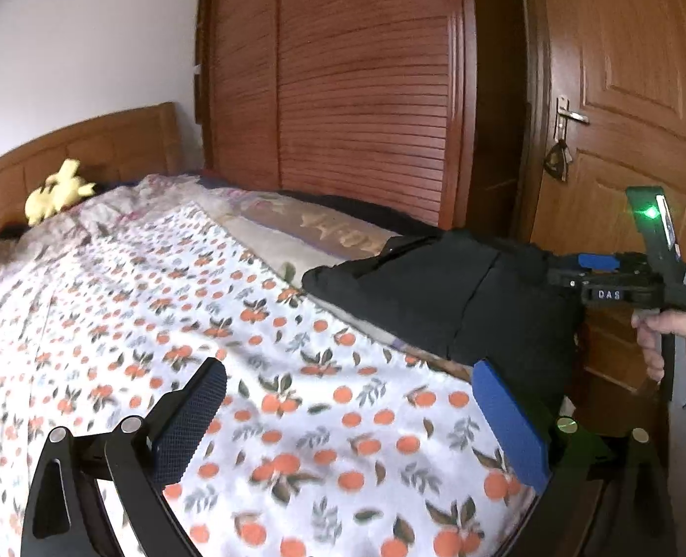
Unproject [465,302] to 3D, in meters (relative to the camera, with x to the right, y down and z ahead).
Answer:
(0.129, 0.025, 0.301)

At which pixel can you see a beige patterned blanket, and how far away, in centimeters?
(302, 235), 64.0 centimeters

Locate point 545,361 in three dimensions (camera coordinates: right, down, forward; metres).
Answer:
(0.194, 0.080, 0.235)

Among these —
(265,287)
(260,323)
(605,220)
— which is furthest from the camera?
(605,220)

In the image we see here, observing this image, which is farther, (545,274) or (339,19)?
(339,19)

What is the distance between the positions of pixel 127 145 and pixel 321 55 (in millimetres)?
1415

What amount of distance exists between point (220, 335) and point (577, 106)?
1.24 meters

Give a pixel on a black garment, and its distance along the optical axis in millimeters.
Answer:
[430,299], 322 millimeters

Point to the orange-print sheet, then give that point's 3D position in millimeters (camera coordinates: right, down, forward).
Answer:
[164,319], at (-308, 70, 454)

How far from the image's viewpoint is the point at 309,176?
973 millimetres

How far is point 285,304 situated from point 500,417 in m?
0.41

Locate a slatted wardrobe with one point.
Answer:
(361, 92)

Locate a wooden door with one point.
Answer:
(646,117)

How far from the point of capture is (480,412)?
248mm

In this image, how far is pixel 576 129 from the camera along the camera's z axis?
2.368 feet

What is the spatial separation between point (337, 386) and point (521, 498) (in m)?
0.23

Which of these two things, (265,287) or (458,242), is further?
(265,287)

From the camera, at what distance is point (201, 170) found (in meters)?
1.56

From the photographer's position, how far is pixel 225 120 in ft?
4.27

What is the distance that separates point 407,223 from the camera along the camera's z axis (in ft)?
2.26

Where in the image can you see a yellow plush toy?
(58, 191)

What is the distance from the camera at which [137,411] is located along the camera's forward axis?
0.28 meters

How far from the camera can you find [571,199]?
840mm
